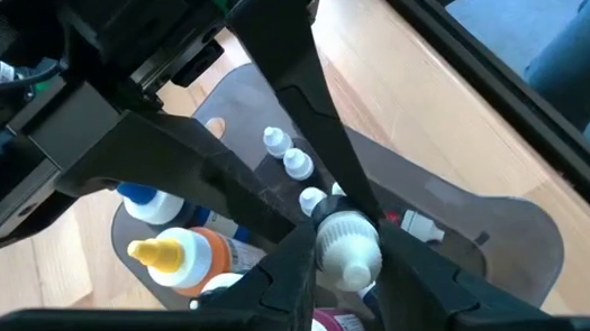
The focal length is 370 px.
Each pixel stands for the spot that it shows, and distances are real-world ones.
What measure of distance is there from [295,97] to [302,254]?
0.048 metres

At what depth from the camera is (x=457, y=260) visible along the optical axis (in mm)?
230

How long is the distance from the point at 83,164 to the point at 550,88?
68.9 cm

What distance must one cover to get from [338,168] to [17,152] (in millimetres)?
93

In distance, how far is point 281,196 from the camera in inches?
10.89

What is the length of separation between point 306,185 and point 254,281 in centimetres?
20.5

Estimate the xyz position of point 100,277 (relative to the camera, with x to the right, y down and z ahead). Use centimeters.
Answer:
(-15.8, 9.2, 29.4)

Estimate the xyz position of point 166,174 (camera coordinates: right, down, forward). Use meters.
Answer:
(-0.040, 0.003, 0.114)

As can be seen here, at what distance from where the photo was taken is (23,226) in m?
0.114

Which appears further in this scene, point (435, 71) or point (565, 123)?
point (435, 71)

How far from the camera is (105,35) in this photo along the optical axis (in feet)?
0.326

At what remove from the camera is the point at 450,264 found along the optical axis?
0.073m

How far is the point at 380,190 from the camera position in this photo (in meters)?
0.259

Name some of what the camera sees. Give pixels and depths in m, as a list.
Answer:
- white-cap bottle (350,244): 0.087 m
- tray (499,238): 0.228 m

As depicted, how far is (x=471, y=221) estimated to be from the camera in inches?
9.31

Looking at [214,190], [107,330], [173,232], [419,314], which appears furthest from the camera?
[173,232]

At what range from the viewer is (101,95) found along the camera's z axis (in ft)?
0.341

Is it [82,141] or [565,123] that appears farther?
[565,123]
